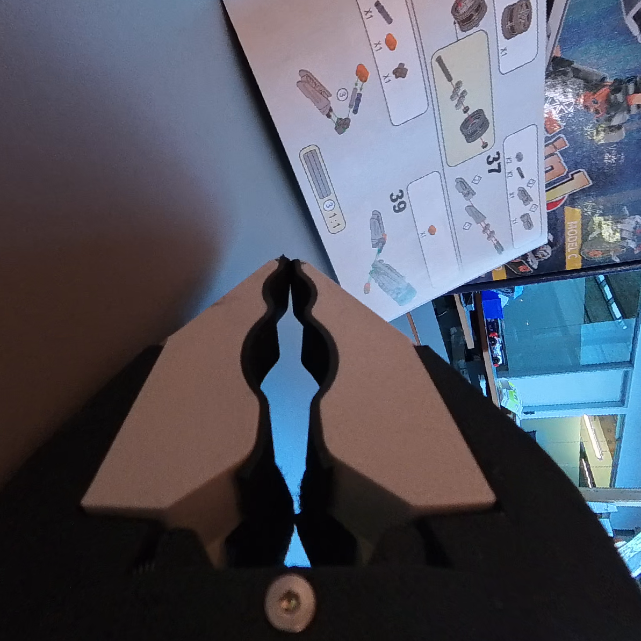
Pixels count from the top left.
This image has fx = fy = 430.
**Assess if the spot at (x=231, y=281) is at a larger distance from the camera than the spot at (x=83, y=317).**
Yes

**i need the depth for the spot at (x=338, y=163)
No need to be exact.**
20cm

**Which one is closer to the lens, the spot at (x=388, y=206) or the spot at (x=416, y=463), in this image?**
The spot at (x=416, y=463)

